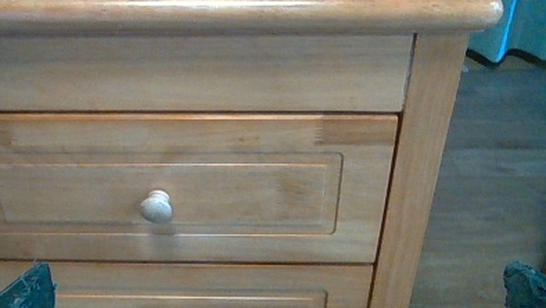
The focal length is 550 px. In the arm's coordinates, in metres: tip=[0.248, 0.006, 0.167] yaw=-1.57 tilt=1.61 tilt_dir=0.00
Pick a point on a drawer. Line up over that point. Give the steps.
Drawer: at (157, 190)
Spot straight below the gripper: below the image
Offset right in the image ≈ -0.068 m
Offset up in the image ≈ 0.304 m
Image right, in the arm's axes = (cos(yaw), sin(yaw)) = (cos(-1.57), sin(-1.57)) = (0.001, -1.000)
Image up, in the arm's axes = (-sin(yaw), cos(yaw)) = (1.000, 0.001)
Move = offset right · image right + offset up · image up = -0.068 · (0.001, -1.000) + 0.304 · (1.000, 0.001) = (0.304, 0.068) m
Target = tip + move = (0.248, 0.006) + (0.304, 0.068) = (0.552, 0.074) m
Distance to move = √(0.304² + 0.068²) = 0.312 m
Already lined up (within 0.02 m)? 0.312 ≥ 0.02, so no
